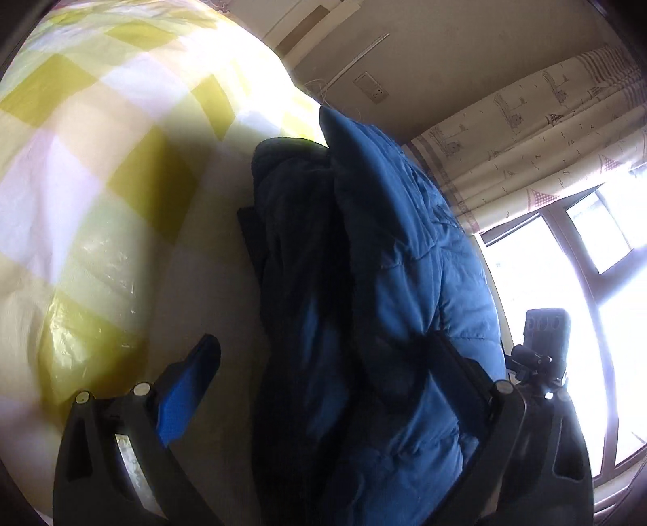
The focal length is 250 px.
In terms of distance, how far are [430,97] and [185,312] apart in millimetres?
1370

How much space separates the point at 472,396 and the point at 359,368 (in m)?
0.050

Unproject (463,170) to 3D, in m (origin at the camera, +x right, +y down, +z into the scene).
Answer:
(0.590, -0.404, 0.875)

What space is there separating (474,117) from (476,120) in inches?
0.66

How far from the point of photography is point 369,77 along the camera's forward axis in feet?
2.936

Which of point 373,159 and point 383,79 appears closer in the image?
point 373,159

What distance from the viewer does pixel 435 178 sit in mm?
981

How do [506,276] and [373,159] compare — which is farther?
[506,276]

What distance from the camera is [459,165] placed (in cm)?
91.1

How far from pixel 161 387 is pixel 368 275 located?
89 mm

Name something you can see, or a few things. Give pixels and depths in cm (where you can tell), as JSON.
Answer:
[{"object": "patterned curtain", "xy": [534, 134]}, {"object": "bright window", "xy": [574, 283]}, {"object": "jacket", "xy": [404, 251], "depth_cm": 10.0}, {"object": "bedcover", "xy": [81, 170]}]

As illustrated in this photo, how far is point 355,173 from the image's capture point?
0.105 metres

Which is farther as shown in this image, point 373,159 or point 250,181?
point 250,181

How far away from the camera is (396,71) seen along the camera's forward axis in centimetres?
86.0

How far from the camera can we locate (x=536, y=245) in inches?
35.67

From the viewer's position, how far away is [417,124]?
3.638 feet

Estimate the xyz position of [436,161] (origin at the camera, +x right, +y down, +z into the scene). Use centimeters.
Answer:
(50.5, -46.7, 95.8)

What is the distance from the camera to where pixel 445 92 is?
0.928 meters
